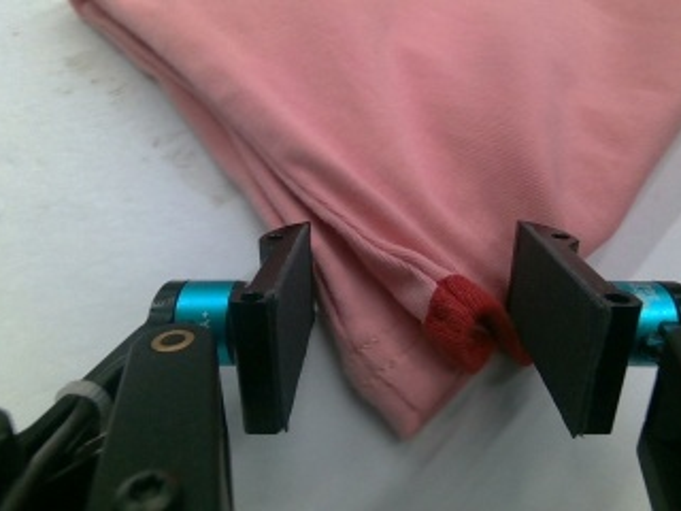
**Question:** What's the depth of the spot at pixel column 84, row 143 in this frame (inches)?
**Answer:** 5

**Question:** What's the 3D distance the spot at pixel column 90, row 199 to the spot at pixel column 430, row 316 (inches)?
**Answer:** 4

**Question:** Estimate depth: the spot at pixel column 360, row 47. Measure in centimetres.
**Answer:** 14

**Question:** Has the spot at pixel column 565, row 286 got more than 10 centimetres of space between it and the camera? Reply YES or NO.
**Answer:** NO

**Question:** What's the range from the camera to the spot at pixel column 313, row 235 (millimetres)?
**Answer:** 100

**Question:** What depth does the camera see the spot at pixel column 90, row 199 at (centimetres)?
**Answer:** 12

